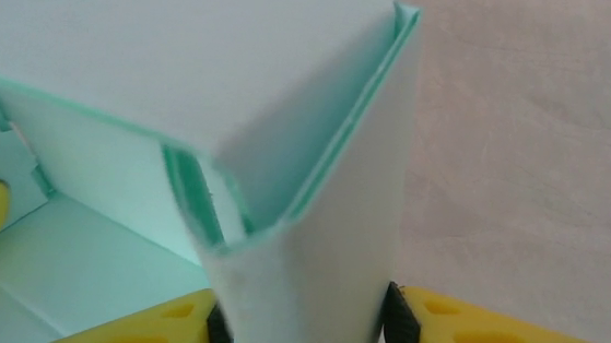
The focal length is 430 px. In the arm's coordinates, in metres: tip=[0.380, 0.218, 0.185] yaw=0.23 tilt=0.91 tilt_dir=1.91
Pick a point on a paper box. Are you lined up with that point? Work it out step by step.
Paper box: pixel (209, 127)
Where the gripper would land if lowered vertically: (309, 309)
Gap right in the image ~ -0.004 m
Gap up in the image ~ 0.015 m
Image right, in the arm's axes = (cos(yaw), sin(yaw)) = (cos(0.23), sin(0.23)) = (0.974, 0.228)
Image up, in the arm's axes = (-sin(yaw), cos(yaw)) = (-0.228, 0.974)
Move = gap right * image right + gap up * image up = -0.004 * (0.974, 0.228) + 0.015 * (-0.228, 0.974) = (-0.007, 0.014) m
Goal = tip + move = (0.380, 0.218) + (-0.007, 0.014) = (0.373, 0.232) m
Distance to move = sqrt((-0.007)**2 + 0.014**2) = 0.016 m
Lined up (within 0.02 m)? 0.016 < 0.02, so yes
